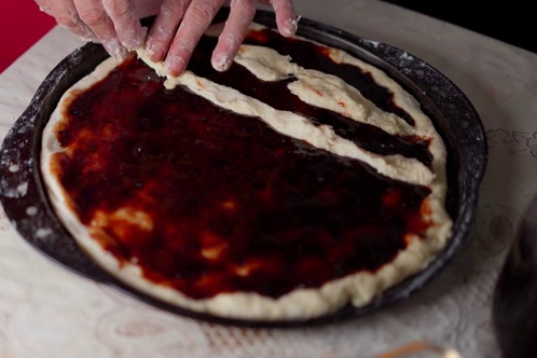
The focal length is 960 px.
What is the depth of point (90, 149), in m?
0.724
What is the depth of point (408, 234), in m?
0.663
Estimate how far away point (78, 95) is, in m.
0.766
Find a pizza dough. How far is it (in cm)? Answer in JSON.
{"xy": [248, 180], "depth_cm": 69.9}
